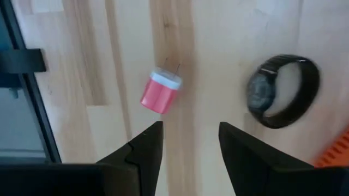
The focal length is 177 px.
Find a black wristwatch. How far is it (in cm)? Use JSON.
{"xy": [282, 90], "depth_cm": 17.4}
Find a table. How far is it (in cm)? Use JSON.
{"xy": [219, 49], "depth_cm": 17.0}
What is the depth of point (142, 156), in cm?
6.4
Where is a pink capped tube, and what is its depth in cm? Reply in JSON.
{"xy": [160, 91], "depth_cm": 15.9}
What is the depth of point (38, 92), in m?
0.208
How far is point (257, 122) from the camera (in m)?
0.188
